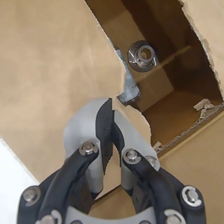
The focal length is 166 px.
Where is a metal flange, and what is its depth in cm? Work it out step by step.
Position in the image: (142, 56)
Opposite edges: (133, 43), (149, 70)
Size in pixels = sqrt((149 - 133)**2 + (70 - 43)**2) = 31 px
Real size ~ 5.8 cm
Depth = focal length * real size / size in pixels = 166 * 5.8 / 31 = 31.1 cm
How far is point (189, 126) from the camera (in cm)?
16.1
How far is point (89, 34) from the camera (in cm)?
13.7
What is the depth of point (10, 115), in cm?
13.6
